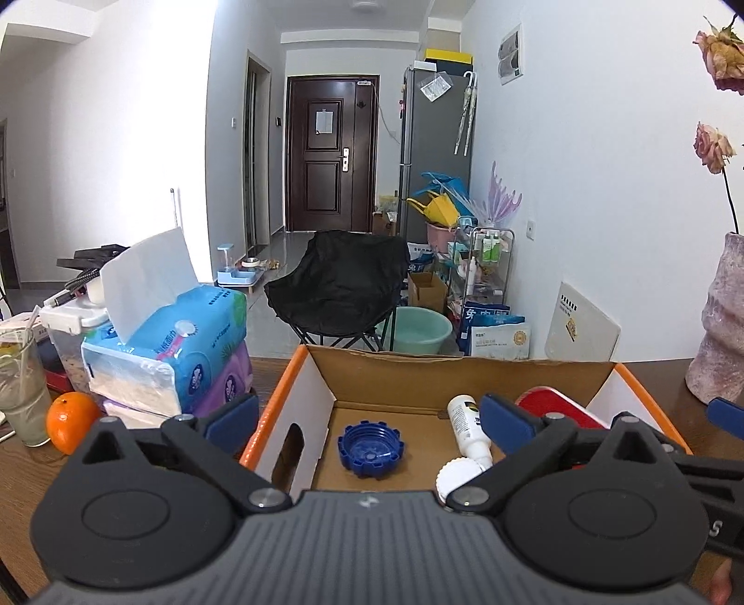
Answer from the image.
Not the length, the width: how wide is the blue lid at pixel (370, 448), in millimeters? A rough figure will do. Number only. 52
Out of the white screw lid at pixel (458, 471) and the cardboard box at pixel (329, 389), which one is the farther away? cardboard box
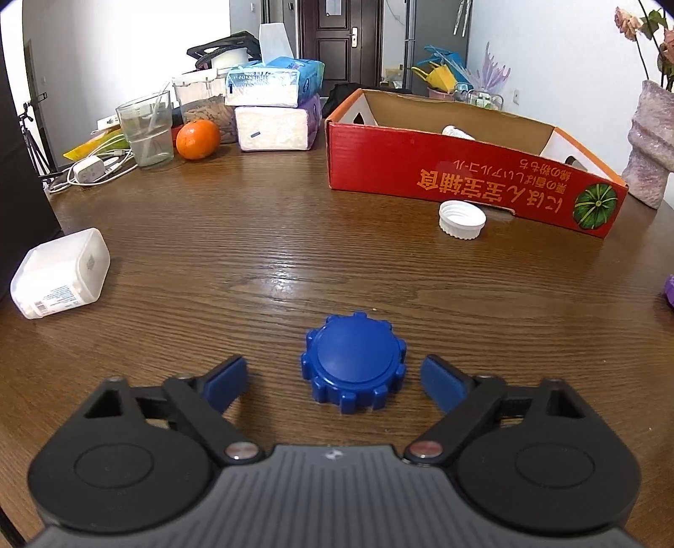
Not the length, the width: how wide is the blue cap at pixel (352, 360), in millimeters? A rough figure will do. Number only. 49
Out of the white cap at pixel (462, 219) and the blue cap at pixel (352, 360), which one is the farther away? white cap
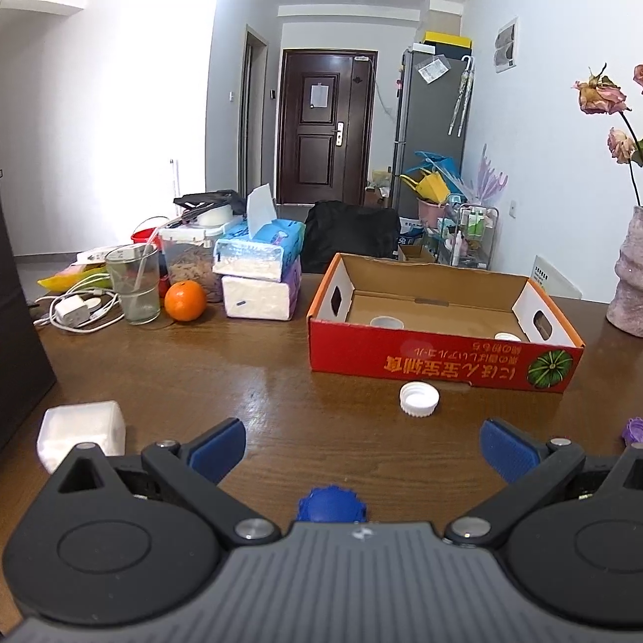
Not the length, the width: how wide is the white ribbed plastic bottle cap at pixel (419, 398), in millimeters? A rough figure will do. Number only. 41
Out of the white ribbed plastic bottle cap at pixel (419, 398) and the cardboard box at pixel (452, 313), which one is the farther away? cardboard box
